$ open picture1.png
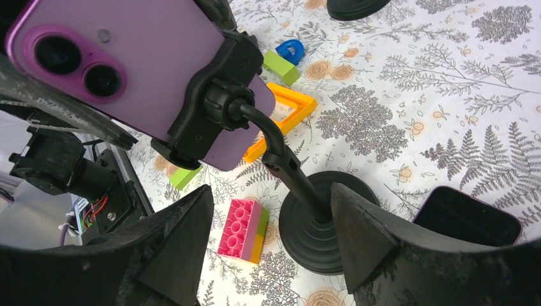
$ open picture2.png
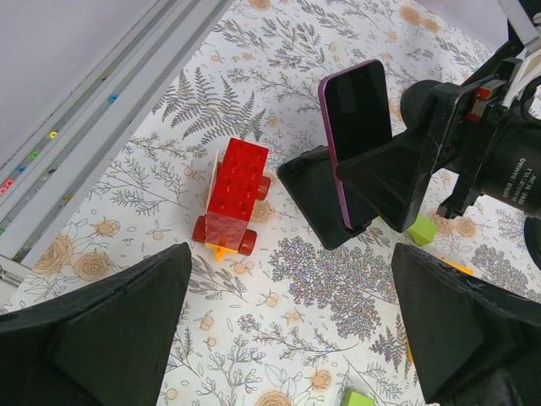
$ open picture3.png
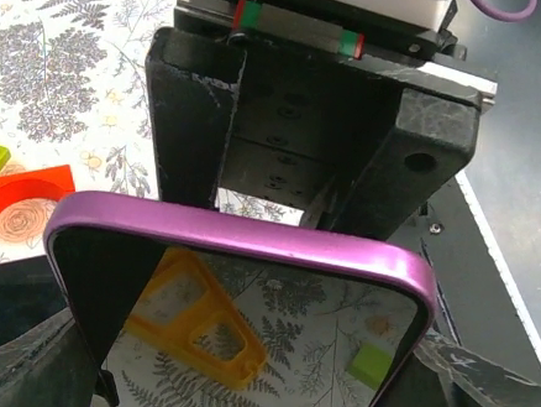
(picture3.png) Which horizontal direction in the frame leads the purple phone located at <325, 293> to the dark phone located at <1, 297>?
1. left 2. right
1
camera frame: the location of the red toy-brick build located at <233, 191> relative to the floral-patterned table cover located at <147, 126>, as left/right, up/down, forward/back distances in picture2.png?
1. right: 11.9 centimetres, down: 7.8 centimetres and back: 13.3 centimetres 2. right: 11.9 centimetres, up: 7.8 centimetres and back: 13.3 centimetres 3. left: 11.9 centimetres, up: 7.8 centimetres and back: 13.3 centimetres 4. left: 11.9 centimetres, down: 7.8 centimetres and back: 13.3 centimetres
1
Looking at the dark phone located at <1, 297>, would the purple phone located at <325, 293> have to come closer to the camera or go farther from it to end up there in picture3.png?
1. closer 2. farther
2
